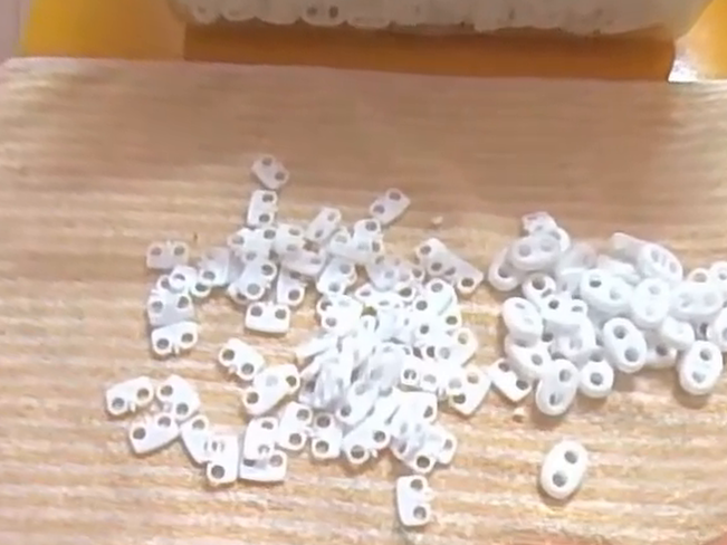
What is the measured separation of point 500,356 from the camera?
0.34 m

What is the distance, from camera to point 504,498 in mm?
313

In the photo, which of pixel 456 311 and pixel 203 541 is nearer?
pixel 203 541

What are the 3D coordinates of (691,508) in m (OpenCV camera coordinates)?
(0.126, 0.090, 0.308)

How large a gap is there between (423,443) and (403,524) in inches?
1.21

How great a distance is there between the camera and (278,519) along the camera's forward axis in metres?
0.31

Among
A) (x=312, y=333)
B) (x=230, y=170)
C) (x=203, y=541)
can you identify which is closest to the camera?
(x=203, y=541)

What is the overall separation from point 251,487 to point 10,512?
0.302 feet

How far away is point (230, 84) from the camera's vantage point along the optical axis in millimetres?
391

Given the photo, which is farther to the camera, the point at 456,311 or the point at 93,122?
the point at 93,122

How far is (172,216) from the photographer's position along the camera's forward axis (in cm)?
36.8

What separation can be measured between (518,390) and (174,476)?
140 millimetres

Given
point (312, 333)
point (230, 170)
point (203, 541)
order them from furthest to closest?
point (230, 170) > point (312, 333) > point (203, 541)

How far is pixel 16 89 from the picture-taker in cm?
39.9

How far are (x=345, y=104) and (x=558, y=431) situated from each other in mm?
179

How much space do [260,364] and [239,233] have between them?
0.200ft

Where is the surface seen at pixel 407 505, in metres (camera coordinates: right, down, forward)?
(0.017, 0.089, 0.310)

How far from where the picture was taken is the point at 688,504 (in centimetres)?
30.9

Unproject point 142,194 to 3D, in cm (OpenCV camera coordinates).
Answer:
(-10.0, -3.5, 37.3)

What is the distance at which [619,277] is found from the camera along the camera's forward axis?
335mm

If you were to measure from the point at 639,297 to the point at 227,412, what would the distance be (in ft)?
0.57

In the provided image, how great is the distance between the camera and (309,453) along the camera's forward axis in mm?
320

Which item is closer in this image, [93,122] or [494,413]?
[494,413]
